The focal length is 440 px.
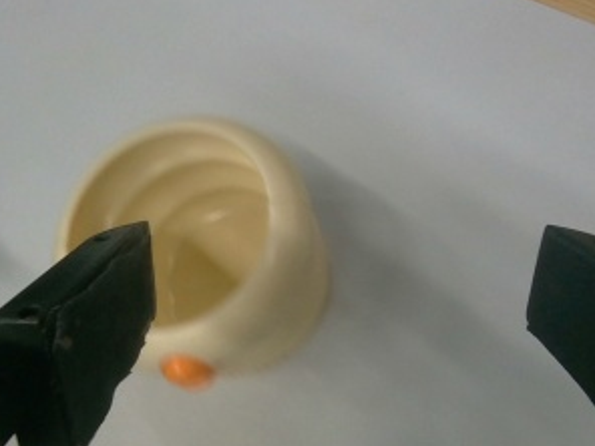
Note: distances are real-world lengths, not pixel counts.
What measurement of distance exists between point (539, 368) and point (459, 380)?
0.04m

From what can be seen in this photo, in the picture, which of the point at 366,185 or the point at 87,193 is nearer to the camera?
the point at 87,193

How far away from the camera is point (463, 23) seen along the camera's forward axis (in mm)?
287

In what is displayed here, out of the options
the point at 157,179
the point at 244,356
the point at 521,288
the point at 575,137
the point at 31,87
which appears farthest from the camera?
the point at 31,87

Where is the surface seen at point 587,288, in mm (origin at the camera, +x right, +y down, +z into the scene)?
(49, 11, 73)

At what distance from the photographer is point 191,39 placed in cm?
31.9

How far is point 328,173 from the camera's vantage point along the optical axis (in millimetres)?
265

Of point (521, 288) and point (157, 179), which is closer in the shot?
point (157, 179)

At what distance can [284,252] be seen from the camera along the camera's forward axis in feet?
0.50

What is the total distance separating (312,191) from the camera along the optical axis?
26.3cm

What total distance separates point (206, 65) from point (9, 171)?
0.16 m

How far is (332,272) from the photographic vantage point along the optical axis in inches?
9.58

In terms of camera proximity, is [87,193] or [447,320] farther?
[447,320]

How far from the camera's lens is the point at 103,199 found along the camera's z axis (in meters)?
0.19

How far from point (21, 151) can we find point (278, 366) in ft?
0.78

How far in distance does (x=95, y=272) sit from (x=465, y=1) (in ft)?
1.02

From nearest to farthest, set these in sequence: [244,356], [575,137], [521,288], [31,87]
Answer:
[244,356] < [521,288] < [575,137] < [31,87]

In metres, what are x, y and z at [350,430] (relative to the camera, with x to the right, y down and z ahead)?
(0.026, 0.103, 0.216)

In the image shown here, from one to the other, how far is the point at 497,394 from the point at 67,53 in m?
0.37

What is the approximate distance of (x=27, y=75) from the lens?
0.33m

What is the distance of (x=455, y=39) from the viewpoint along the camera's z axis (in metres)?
0.28

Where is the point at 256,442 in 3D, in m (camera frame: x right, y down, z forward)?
(-0.021, 0.111, 0.221)

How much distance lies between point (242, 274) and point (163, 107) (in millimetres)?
135
